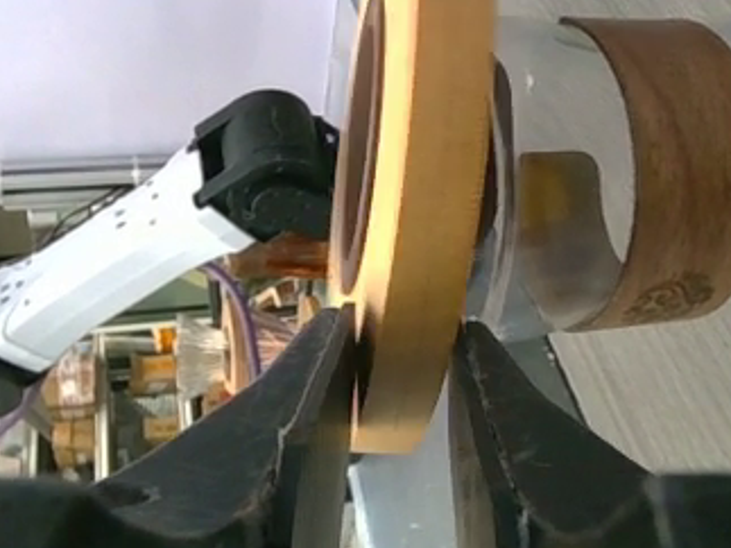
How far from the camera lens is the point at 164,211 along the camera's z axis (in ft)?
1.829

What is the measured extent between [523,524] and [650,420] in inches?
12.71

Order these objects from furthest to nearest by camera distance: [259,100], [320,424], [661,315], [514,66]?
1. [259,100]
2. [661,315]
3. [514,66]
4. [320,424]

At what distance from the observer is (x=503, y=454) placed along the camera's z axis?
86 millimetres

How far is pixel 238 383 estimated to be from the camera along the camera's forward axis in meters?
0.927

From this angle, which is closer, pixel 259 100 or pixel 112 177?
pixel 259 100

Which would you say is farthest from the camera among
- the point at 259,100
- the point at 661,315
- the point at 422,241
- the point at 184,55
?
the point at 184,55

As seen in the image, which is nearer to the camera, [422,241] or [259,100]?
[422,241]

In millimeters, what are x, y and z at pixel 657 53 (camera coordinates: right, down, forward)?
(58, -44, 171)

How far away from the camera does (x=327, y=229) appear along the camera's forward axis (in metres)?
0.561

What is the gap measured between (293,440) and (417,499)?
2.110ft

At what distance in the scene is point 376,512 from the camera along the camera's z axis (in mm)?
851

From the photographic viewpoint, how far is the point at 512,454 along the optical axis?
0.282 ft

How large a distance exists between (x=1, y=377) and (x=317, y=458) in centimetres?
56.1

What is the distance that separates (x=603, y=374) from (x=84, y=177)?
0.662m

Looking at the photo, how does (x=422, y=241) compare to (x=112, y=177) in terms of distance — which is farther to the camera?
(x=112, y=177)

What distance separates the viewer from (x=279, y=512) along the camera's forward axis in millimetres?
77

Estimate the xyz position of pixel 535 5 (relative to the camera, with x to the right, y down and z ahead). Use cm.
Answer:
(8.5, -13.5, 43.4)

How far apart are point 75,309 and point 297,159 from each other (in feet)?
0.612

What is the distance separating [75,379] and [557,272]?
177.38 inches

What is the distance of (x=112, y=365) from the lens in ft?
14.957

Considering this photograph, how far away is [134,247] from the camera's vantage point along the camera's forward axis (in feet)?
1.853

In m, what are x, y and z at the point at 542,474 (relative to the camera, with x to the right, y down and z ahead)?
(0.016, 0.018, 0.080)
